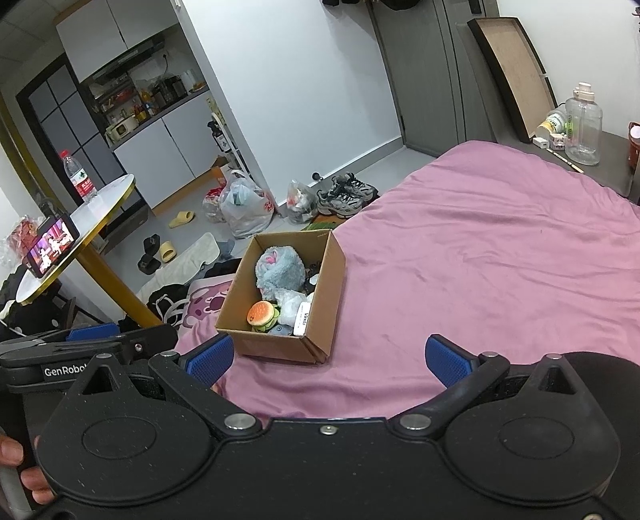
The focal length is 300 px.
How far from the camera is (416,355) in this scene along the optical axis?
1.244 ft

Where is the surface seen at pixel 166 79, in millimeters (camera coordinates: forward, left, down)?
(1890, 1370, -1560)

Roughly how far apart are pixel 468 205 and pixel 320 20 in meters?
1.237

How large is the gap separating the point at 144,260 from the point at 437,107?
1.908 metres

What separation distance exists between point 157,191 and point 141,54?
48.41 inches

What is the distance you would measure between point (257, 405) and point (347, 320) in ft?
0.637

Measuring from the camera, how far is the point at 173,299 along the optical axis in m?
1.163

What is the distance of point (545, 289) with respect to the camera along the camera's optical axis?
355mm

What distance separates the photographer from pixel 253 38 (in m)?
1.004

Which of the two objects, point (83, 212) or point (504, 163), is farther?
point (83, 212)

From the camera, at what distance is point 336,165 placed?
157.7 centimetres

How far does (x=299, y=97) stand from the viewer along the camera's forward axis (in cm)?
127.3

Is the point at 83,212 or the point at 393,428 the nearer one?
the point at 393,428

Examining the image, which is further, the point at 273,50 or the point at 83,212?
the point at 273,50

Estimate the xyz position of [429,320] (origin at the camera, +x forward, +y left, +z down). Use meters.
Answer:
(0.409, -0.146, 0.080)

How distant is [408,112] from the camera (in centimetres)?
151.6

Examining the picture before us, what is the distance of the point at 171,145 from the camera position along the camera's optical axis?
79.25 inches

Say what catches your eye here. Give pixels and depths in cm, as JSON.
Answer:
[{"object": "round white table", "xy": [99, 209], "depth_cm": 62.1}]
